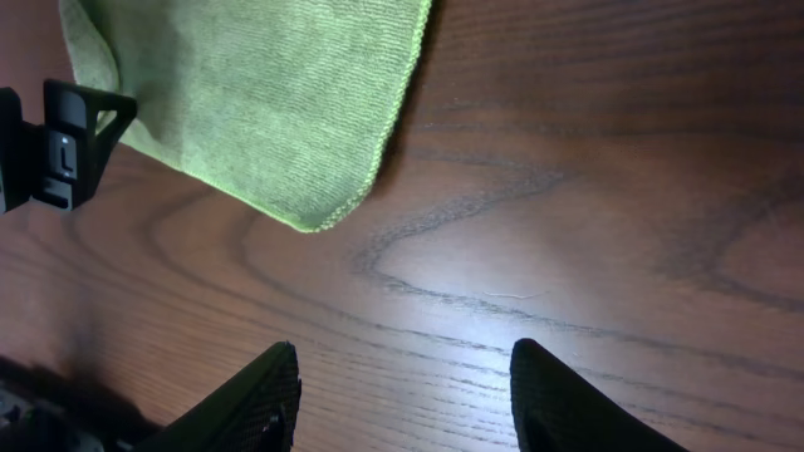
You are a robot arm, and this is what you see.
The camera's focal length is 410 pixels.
Straight-line range from the fingertips to the cloth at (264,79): 18 cm.
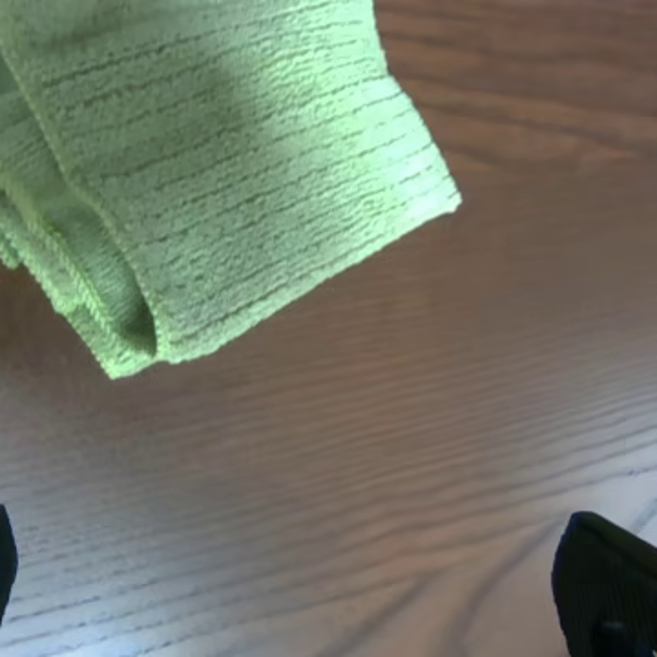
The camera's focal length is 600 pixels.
Straight-line range from the fingertips to the cloth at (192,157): 13 cm.
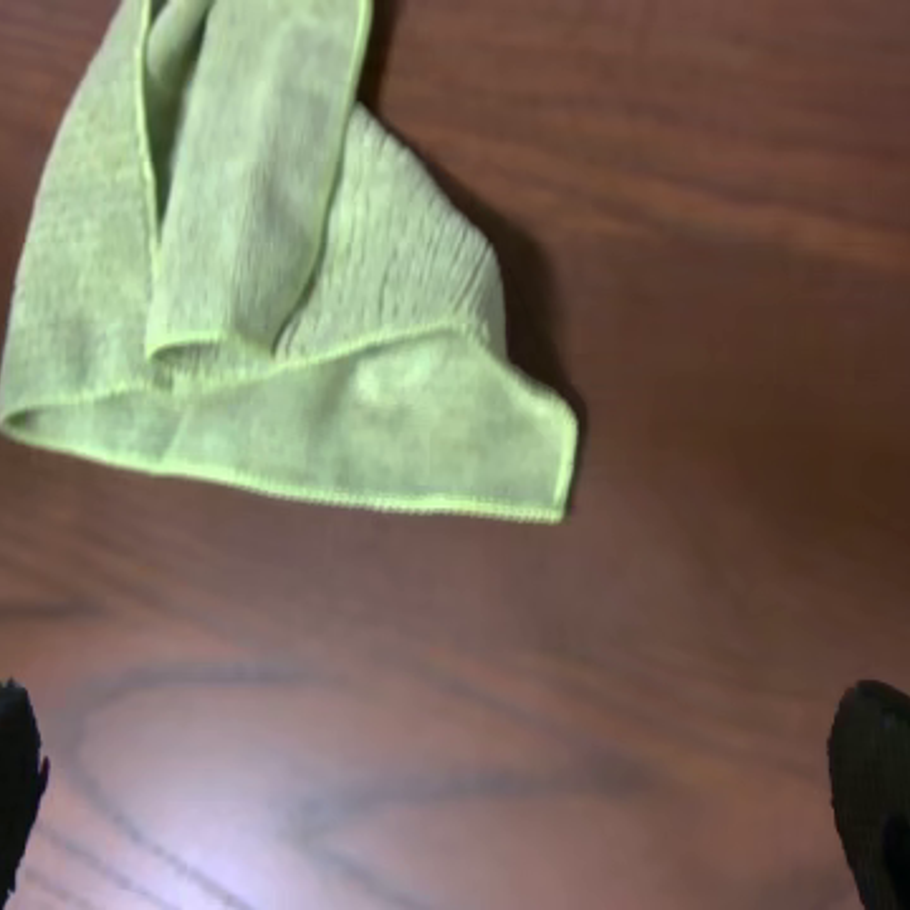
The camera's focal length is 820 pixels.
Straight-line range from the fingertips to the cloth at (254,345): 21 cm.
